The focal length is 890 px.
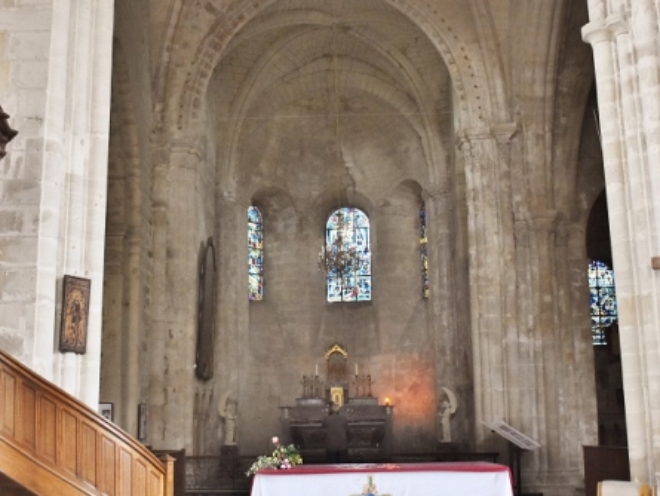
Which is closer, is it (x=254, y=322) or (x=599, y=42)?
(x=599, y=42)

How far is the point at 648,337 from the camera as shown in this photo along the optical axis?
29.6ft

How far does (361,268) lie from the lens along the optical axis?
1032 inches

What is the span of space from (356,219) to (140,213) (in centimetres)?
1073

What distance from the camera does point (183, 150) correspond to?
59.8ft

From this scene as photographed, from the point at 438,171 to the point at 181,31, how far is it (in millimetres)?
8760

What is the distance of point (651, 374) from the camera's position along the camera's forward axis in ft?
29.4

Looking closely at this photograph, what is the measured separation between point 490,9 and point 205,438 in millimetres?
10919

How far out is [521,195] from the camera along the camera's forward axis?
58.0ft

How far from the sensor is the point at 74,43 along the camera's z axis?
29.2ft

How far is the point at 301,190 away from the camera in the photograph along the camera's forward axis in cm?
2648

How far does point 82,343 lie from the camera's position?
8.44 meters

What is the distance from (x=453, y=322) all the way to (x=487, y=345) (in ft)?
16.5

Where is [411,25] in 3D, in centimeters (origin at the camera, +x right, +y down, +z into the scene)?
(197, -538, 2171)

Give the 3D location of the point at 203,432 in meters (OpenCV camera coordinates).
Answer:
(-2.79, 4.09, 19.47)

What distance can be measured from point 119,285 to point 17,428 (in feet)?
31.4

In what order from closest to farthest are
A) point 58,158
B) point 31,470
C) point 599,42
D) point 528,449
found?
point 31,470 → point 58,158 → point 599,42 → point 528,449

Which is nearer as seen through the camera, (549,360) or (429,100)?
(549,360)

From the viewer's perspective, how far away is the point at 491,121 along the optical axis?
18.0 metres

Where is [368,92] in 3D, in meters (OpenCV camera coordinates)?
(1.09, -4.40, 25.32)

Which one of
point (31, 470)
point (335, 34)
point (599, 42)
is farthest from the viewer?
point (335, 34)

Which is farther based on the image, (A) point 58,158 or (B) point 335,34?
(B) point 335,34

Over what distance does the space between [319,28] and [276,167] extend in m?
4.96
